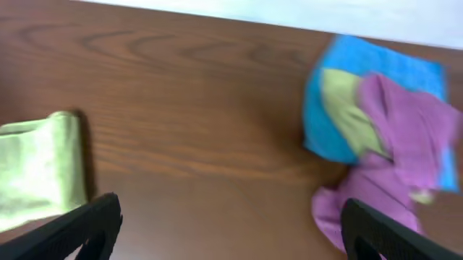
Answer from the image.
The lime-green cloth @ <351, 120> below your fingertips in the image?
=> no
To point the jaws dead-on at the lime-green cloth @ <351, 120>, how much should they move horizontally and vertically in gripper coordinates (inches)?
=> 8.8 inches right and 3.7 inches down
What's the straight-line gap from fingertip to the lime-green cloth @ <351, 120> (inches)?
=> around 16.1 inches
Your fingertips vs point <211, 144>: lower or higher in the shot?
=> lower
